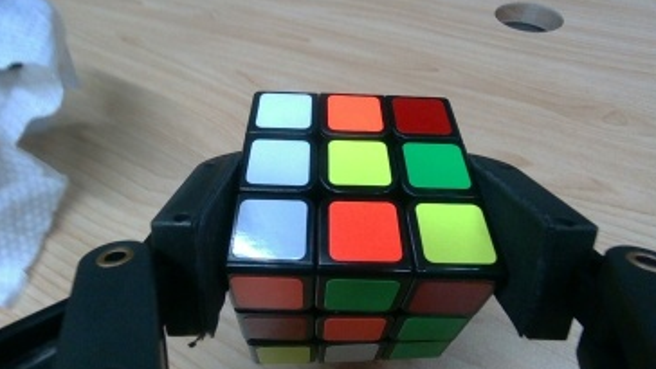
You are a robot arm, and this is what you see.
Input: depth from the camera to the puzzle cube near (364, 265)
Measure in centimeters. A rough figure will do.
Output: 7 cm.
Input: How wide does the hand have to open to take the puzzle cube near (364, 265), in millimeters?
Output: 52 mm.
